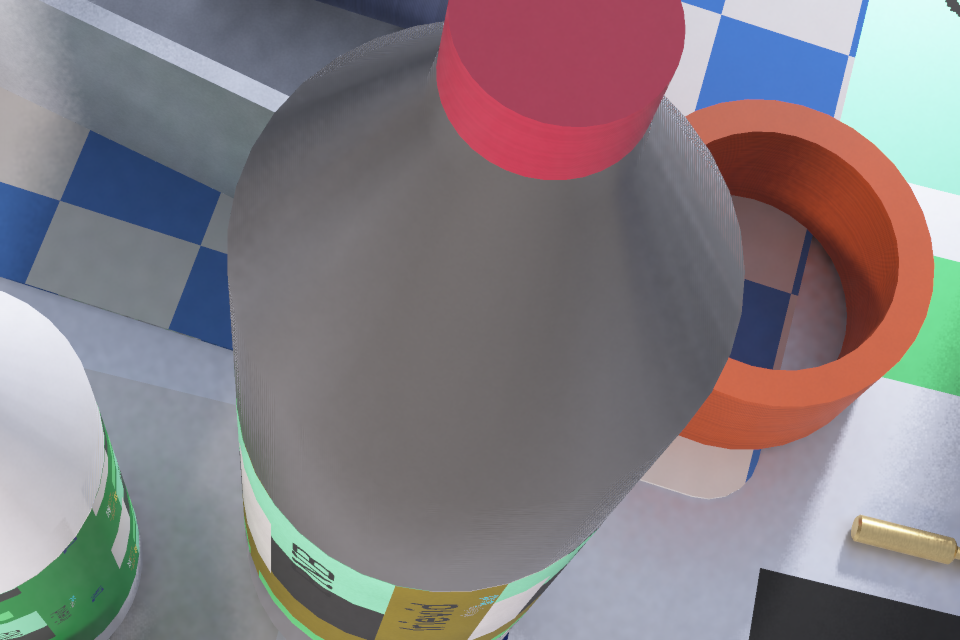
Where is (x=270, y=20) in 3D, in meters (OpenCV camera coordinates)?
(-0.069, -0.098, 0.548)

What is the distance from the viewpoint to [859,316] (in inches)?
20.71

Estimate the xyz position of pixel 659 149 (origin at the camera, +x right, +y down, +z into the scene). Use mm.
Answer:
(26, -24, 238)

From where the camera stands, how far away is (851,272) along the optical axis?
0.535m

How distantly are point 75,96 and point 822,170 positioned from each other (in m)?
0.231

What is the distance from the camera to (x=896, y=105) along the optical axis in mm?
570

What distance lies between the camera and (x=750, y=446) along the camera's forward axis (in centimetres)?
51.8

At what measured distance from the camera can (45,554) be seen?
0.358 metres

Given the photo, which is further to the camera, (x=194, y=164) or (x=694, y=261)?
(x=194, y=164)

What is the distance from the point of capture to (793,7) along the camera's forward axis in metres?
0.577

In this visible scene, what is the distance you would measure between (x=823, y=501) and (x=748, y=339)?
0.056 meters

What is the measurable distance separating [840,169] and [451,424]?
28.7 centimetres

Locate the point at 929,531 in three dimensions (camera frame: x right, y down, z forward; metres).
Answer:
(0.140, 0.066, 0.521)

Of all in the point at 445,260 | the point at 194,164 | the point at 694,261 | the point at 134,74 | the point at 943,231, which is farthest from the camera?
the point at 943,231

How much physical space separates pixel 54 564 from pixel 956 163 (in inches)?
13.37

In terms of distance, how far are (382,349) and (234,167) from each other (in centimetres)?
26.8

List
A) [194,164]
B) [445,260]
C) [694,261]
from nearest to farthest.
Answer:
1. [445,260]
2. [694,261]
3. [194,164]

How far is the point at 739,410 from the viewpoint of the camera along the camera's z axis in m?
0.484

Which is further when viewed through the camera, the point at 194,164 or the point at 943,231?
the point at 943,231

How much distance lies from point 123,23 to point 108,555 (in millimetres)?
148

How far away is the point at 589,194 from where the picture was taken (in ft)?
0.735

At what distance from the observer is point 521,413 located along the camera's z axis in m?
0.253
